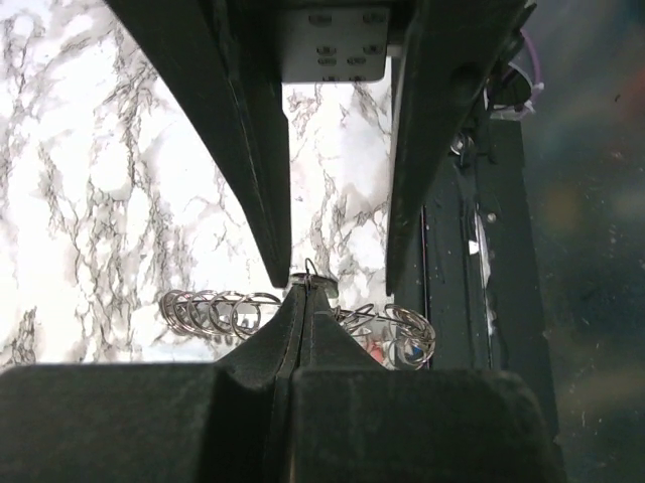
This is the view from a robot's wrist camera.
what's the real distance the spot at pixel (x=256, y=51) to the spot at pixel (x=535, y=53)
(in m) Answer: Approx. 0.568 m
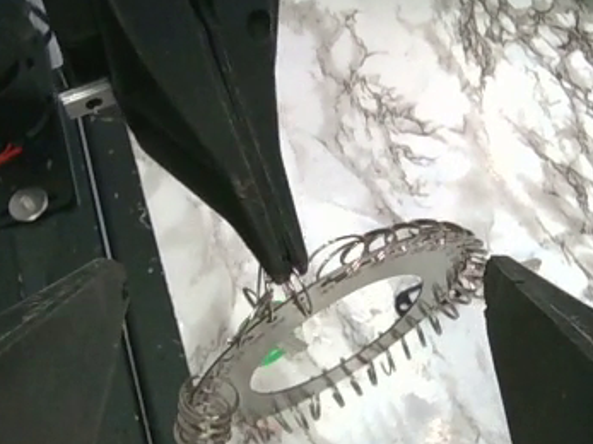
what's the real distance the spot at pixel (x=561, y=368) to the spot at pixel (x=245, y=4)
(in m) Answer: Approx. 0.131 m
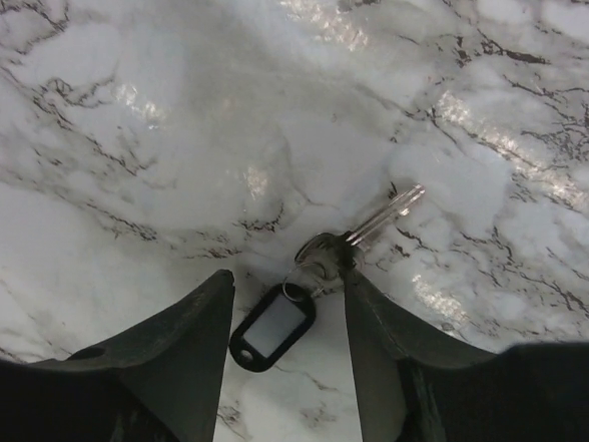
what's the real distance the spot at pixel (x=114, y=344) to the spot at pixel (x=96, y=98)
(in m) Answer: Approx. 0.103 m
